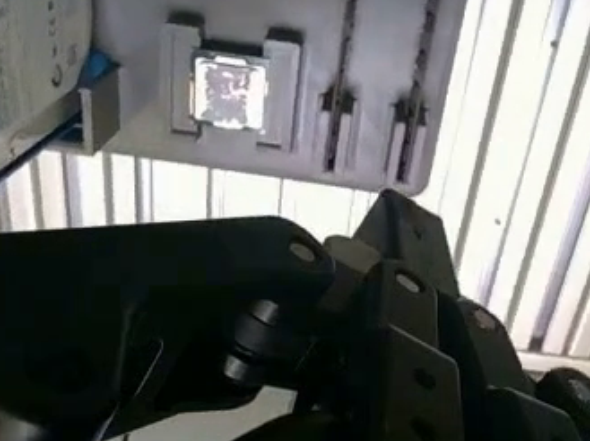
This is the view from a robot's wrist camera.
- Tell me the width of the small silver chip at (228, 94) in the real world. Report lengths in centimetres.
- 3.4 centimetres
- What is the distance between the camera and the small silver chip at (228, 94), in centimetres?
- 33.7 centimetres
